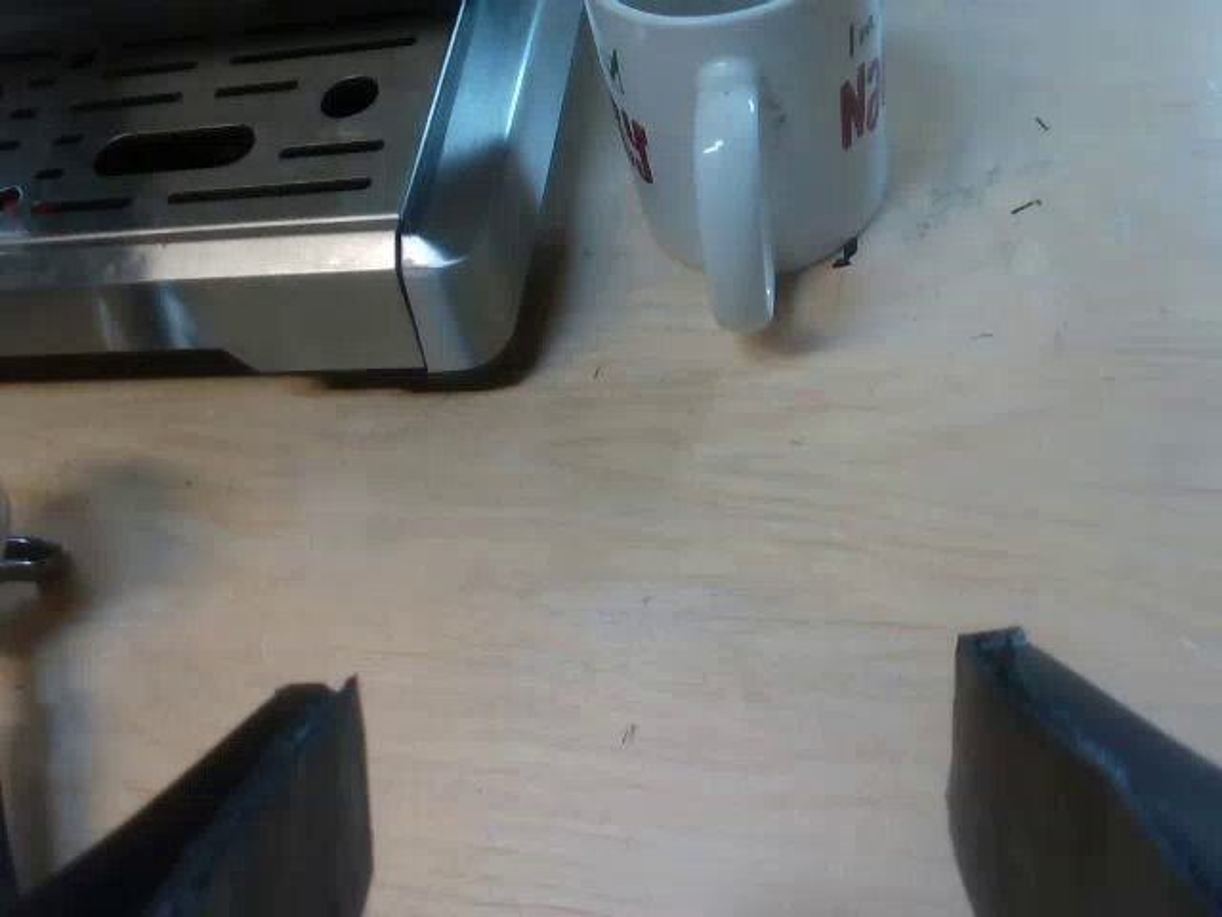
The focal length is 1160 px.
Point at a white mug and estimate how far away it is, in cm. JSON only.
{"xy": [764, 96], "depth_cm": 30.6}
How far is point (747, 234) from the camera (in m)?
0.30
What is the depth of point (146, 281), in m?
0.35
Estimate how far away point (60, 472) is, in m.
0.38
